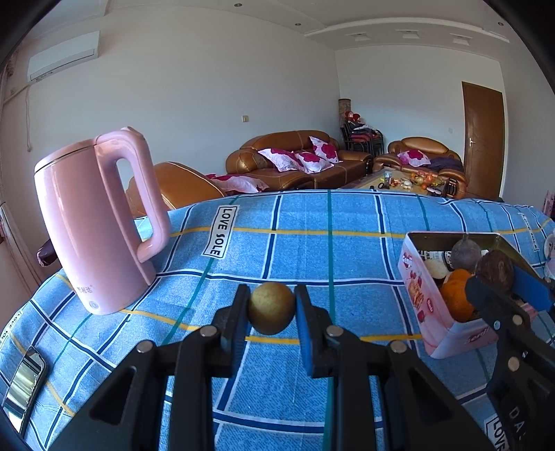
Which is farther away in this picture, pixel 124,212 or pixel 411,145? The farther one is pixel 411,145.
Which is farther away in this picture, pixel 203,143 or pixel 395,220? The farther one is pixel 203,143.
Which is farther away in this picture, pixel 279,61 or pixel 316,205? The farther one is pixel 279,61.
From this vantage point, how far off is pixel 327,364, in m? 0.064 m or so.
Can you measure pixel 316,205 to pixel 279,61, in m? Best guess: 3.361 m.
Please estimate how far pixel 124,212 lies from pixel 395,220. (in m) Close to 0.372 m.
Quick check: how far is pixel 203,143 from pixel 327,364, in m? 2.471 m or so.
